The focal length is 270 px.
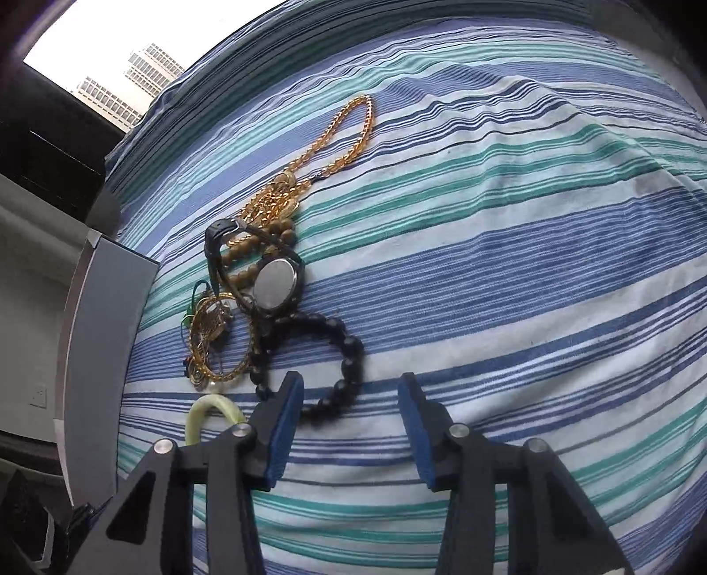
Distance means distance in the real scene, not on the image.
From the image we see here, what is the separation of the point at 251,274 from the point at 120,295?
0.219 meters

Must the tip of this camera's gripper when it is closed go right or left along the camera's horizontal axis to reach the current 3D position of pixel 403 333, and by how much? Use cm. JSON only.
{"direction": "right", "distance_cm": 2.8}

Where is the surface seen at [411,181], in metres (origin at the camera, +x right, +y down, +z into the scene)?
(0.043, -0.086, 0.172)

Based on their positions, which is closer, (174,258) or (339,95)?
(339,95)

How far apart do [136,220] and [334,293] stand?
1.911 ft

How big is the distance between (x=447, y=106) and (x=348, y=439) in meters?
0.267

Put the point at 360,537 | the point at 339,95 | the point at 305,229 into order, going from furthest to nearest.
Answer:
the point at 339,95 → the point at 305,229 → the point at 360,537

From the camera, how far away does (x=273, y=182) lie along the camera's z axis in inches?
9.14

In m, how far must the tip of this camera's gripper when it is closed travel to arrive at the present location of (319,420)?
0.042

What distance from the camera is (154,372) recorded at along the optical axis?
0.793 ft

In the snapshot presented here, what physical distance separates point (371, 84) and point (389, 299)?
26.4cm

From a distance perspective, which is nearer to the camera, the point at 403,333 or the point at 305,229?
the point at 403,333

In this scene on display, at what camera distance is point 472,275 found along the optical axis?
137 mm

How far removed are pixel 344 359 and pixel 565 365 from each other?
0.393 feet

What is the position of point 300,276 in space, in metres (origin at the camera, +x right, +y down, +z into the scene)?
(-0.033, -0.019, 0.180)

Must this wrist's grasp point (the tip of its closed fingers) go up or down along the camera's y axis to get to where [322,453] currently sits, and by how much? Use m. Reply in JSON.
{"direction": "down", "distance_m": 0.050}

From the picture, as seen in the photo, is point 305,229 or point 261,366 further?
point 305,229

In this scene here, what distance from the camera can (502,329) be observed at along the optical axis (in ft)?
0.401

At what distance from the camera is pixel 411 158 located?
0.178 meters

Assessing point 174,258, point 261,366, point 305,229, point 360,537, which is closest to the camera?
point 360,537

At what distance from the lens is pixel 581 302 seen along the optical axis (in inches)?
4.15

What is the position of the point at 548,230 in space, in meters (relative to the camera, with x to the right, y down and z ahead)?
(0.116, -0.043, 0.123)

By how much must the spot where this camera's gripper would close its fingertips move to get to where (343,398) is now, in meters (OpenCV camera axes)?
(-0.004, 0.015, 0.014)

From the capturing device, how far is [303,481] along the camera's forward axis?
0.460ft

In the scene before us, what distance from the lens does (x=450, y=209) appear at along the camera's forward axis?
6.05 inches

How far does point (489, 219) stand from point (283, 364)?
157 millimetres

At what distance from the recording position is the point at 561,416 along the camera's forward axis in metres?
0.095
